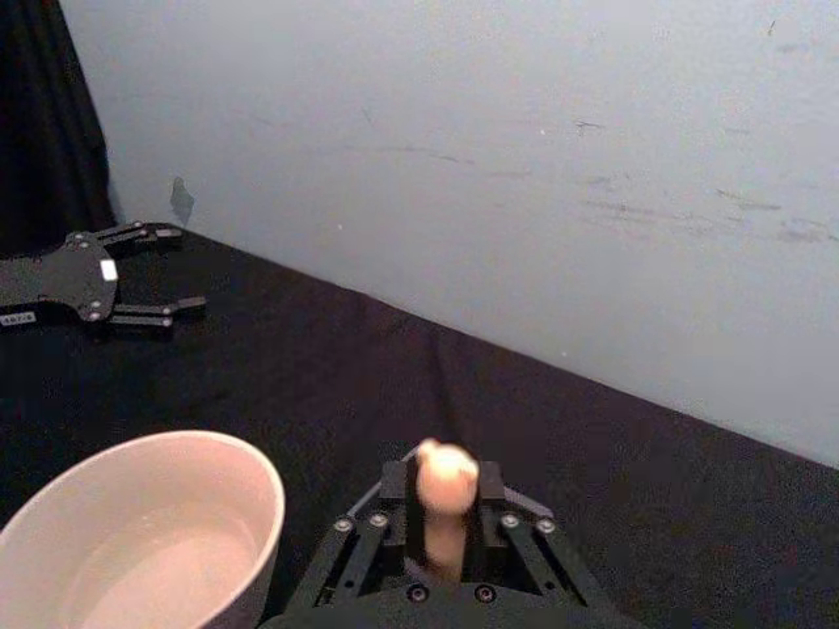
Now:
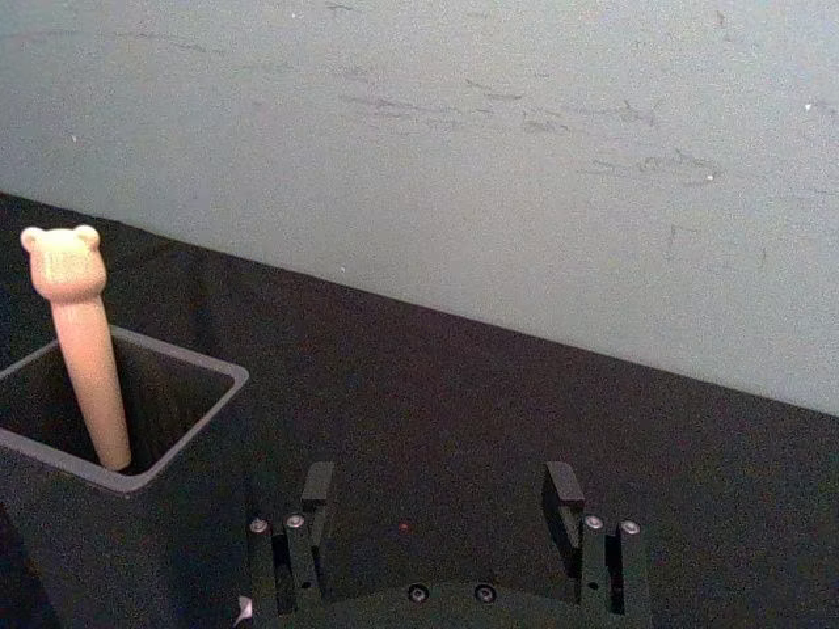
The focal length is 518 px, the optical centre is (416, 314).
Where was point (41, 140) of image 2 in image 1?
[314, 227]
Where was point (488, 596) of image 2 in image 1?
on the gripper
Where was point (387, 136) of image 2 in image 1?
[623, 239]
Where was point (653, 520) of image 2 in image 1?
out of view
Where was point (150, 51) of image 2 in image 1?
[411, 161]
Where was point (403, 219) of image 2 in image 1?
[632, 316]
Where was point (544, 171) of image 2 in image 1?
[802, 281]
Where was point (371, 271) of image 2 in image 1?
[593, 361]
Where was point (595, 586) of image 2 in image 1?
on the gripper
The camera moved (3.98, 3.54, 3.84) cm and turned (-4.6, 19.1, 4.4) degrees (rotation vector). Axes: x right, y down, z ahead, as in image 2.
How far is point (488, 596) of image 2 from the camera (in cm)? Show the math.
Same point in image 1: it moves with the camera, so can't triangulate
Depth by eye ≈ 9.9 cm
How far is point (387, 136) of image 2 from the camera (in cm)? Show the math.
Same point in image 1: (623, 239)
Lens distortion: small
With the camera's turn undone = (623, 239) rotated by (4.6, -19.1, -4.4) degrees = (435, 194)
Shift in y = 194 - 136 = 58 px
Pixels from centre = 194 - 314 = -120 px
Depth = (focal length × move down - pixels from centre × move ahead) / shift = (518 × 3.54 - (-120) × 3.84) / 58 = (1833.72 - (-460.8)) / 58 = 2294.52 / 58 = 39.6 cm
